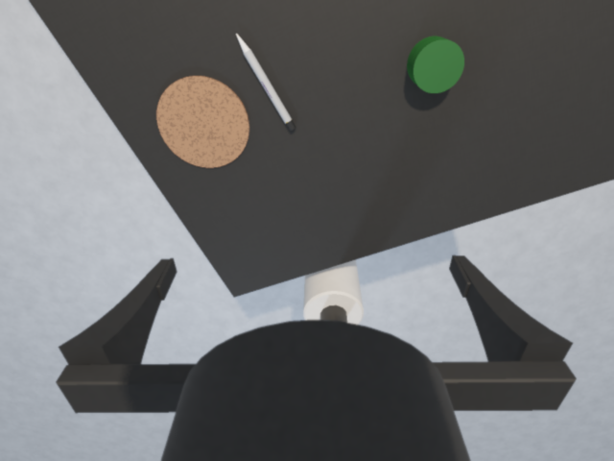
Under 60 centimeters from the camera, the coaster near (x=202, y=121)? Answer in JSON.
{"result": true}

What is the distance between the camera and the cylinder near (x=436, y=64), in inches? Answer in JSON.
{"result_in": 14}

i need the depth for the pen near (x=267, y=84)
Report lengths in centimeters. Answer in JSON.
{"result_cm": 39}

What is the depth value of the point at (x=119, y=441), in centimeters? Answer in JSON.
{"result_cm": 220}

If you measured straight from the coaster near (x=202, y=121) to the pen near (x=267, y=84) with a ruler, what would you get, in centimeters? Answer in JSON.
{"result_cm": 8}

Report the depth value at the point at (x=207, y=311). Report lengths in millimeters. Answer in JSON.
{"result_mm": 1615}

